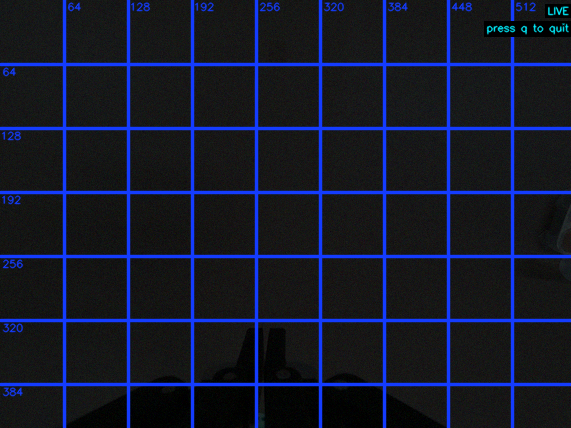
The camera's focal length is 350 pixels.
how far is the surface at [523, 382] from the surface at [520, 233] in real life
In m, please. 0.30
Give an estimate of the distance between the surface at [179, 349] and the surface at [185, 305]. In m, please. 0.09
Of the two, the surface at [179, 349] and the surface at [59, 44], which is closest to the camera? surface at [59, 44]
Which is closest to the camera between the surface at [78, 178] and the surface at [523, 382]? surface at [78, 178]
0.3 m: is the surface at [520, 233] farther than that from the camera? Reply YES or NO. YES
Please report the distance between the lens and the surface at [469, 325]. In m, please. 0.61
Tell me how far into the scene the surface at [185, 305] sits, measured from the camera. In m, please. 0.61
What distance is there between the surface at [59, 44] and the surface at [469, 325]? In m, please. 0.80
